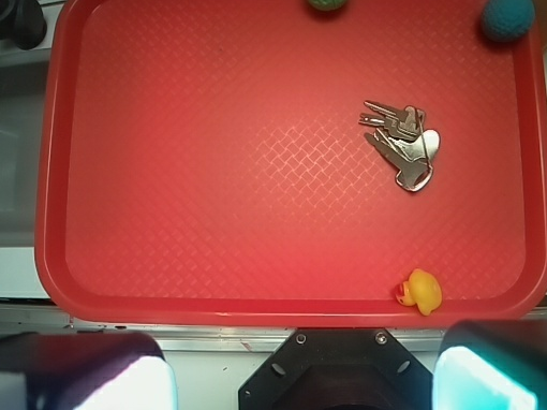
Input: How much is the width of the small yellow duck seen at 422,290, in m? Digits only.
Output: 0.030
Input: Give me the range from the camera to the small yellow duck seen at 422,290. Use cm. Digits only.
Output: 24.8
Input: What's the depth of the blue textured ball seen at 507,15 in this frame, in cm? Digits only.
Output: 24.9
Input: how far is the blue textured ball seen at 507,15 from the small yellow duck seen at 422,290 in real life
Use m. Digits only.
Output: 0.216
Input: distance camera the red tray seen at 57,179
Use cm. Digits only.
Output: 26.9
